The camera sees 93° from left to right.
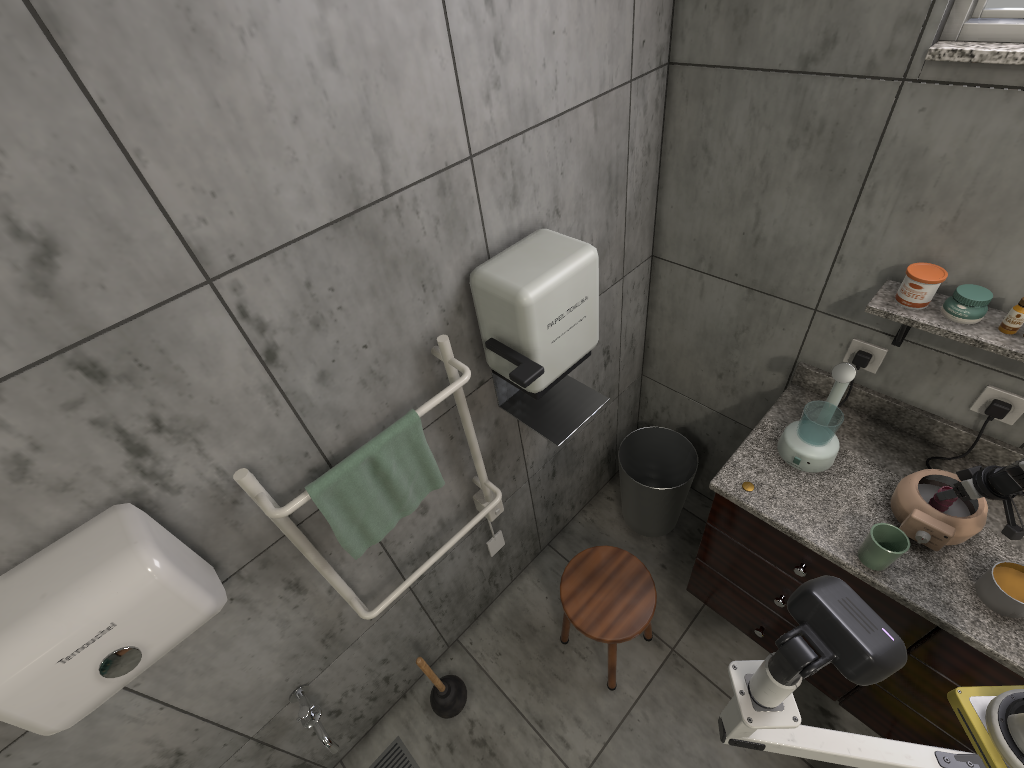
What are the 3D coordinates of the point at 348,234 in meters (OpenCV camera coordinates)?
(-0.286, -0.261, 0.849)

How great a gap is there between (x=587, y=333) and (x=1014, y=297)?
0.893 m

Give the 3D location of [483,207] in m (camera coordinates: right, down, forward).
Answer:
(-0.061, -0.376, 1.037)

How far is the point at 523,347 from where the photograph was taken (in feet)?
3.518

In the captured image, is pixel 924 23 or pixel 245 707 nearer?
pixel 924 23

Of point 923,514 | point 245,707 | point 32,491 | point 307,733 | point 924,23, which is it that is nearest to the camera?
point 32,491

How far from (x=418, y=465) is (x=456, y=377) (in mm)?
218

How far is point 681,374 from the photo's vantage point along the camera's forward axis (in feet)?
6.140

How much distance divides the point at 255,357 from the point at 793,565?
4.498 feet

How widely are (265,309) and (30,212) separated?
0.294m

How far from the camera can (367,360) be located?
999 millimetres

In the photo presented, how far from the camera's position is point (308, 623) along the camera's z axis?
1.235 meters

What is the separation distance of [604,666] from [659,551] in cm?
51.2

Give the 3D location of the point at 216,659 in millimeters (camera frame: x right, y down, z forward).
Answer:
(-650, 606, 1069)

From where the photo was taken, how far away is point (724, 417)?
1.837 metres

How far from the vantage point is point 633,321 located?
69.67 inches

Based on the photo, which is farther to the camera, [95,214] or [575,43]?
[575,43]

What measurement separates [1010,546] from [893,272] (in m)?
0.672

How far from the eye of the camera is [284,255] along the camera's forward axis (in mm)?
788

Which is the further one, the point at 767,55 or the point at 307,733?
the point at 307,733

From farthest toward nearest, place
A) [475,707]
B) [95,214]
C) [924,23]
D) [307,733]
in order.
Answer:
[475,707]
[307,733]
[924,23]
[95,214]

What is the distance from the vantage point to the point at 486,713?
1.716 metres

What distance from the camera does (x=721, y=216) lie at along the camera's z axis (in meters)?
1.392
